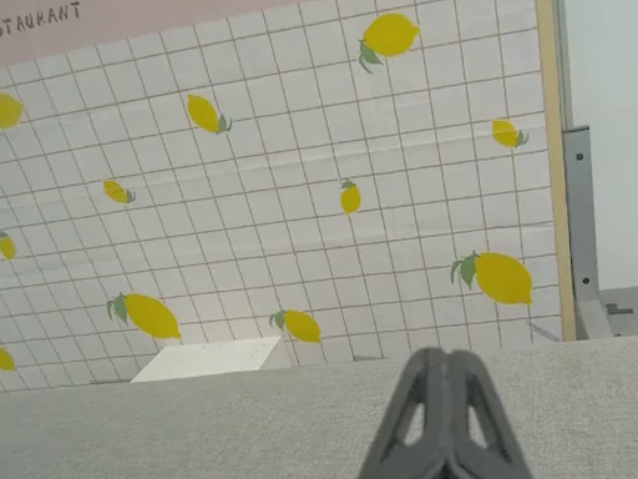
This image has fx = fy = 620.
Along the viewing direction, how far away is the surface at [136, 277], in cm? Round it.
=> 104 cm or so.
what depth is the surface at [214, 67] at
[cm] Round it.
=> Roughly 88 cm.
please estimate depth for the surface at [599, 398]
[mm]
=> Depth: 314 mm.
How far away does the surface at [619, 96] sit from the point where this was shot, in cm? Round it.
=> Its depth is about 91 cm.
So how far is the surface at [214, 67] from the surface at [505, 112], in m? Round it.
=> Estimated: 0.39 m.
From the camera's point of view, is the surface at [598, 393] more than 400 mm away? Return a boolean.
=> false
